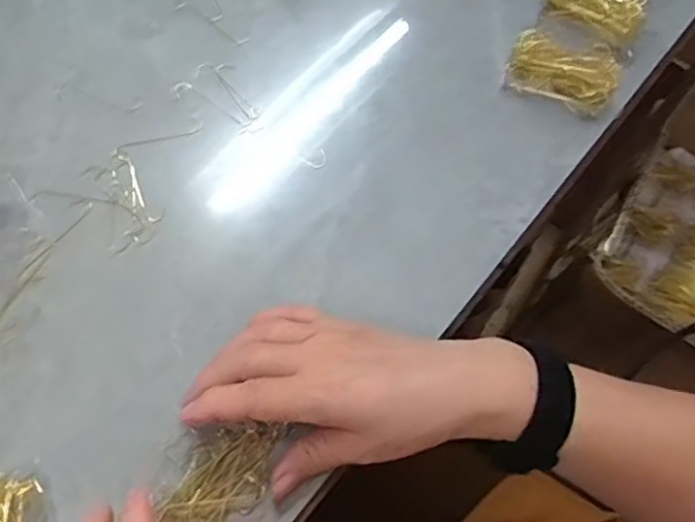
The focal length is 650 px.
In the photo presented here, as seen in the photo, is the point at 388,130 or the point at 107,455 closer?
the point at 107,455

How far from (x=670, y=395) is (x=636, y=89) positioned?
8.92 inches

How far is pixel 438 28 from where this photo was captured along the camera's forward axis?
0.49 metres

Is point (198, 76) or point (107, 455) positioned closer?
point (107, 455)

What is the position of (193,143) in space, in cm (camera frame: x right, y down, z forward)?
(-10.9, -8.3, 45.0)

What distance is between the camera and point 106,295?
0.40 meters

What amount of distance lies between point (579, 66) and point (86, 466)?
0.42 metres

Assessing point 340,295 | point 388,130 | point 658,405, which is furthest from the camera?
point 388,130

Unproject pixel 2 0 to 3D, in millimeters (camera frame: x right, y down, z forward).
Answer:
(-278, -210, 502)

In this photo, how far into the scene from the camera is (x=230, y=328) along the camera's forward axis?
39.4 cm

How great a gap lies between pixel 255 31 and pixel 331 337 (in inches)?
10.43

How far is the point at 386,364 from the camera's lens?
34.1cm

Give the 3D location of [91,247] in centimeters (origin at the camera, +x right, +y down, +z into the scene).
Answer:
(-16.6, -0.8, 41.1)

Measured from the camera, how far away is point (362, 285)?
41.9 cm

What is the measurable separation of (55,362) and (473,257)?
26.9 cm

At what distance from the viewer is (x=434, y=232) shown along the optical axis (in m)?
0.44

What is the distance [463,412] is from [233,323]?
147 mm

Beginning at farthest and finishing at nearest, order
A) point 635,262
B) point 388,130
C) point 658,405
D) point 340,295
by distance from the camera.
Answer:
1. point 635,262
2. point 388,130
3. point 340,295
4. point 658,405

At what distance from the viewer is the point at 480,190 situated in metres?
0.45

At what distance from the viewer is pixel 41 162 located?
0.44 m

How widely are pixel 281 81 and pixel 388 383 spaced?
0.813 ft

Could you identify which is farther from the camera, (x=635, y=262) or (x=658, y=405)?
(x=635, y=262)

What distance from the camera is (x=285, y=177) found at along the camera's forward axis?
0.44m
